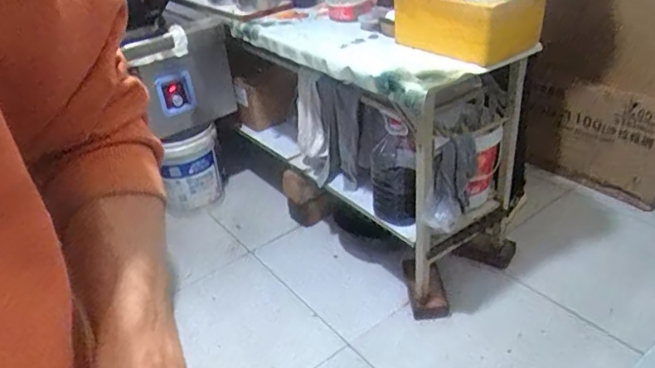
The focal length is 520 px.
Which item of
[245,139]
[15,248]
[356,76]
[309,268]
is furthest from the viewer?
[245,139]

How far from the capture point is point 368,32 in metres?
1.633

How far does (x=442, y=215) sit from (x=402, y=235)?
0.589ft

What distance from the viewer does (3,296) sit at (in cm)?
23.9

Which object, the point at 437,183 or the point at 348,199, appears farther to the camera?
the point at 348,199

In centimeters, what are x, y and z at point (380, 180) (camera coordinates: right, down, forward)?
(16.9, -1.2, 166.3)

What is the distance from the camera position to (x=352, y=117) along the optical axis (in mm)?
1659

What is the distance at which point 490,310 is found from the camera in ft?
5.657

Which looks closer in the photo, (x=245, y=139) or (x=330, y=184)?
(x=330, y=184)

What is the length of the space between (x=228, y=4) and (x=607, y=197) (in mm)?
1830

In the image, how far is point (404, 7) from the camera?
1454 mm

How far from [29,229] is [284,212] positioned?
203.7 cm

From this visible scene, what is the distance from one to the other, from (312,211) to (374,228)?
372 mm

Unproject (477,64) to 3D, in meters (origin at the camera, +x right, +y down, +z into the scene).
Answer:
(0.400, -0.319, 1.376)

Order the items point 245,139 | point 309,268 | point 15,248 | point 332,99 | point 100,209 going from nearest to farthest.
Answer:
point 15,248 < point 100,209 < point 332,99 < point 309,268 < point 245,139

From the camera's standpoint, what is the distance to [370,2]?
1778 millimetres

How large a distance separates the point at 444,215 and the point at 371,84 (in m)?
0.423

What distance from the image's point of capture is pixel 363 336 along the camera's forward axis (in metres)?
1.759

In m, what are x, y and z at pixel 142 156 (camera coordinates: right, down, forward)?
(-0.134, -0.020, 0.374)

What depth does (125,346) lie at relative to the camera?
28.7 cm

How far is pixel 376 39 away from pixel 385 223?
58.2cm

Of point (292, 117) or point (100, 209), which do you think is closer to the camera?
point (100, 209)

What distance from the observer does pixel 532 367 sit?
150.1 cm
